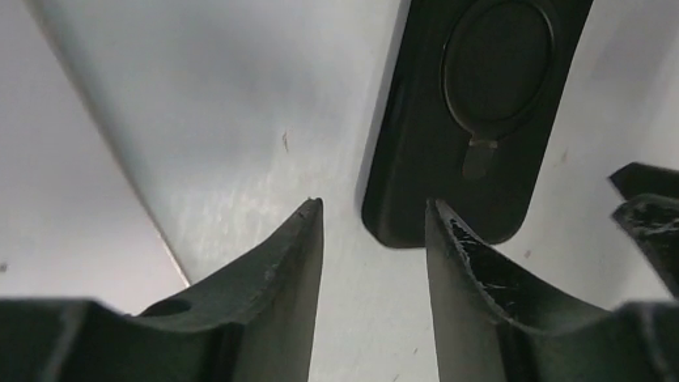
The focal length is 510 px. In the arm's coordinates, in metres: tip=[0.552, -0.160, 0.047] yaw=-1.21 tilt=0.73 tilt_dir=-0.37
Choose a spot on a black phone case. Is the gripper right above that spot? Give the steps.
Black phone case: at (496, 18)
Where the gripper would land: (332, 174)
Offset right in the image ≈ 0.056 m
Offset up in the image ≈ 0.047 m
Image right, in the arm's axes = (cos(yaw), sin(yaw)) = (cos(-1.21), sin(-1.21)) = (0.353, -0.936)
Image up, in the arm's axes = (-sin(yaw), cos(yaw)) = (0.936, 0.353)
Move = offset right × image right + offset up × image up = 0.056 × (0.353, -0.936) + 0.047 × (0.936, 0.353) = (0.064, -0.036) m
Goal = tip + move = (0.552, -0.160) + (0.064, -0.036) = (0.616, -0.196) m
Distance to move = √(0.064² + (-0.036)²) = 0.073 m
Lined up (within 0.02 m)? 0.073 ≥ 0.02, so no
